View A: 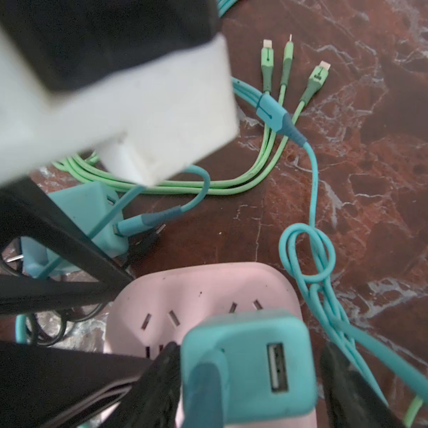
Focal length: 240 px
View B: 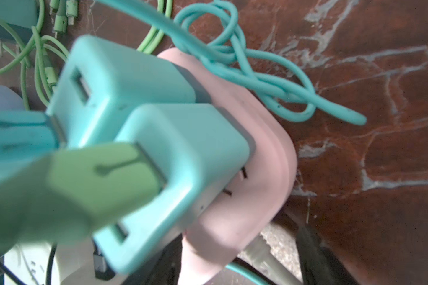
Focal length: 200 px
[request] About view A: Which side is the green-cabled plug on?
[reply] right
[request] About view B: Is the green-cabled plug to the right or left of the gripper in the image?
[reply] left
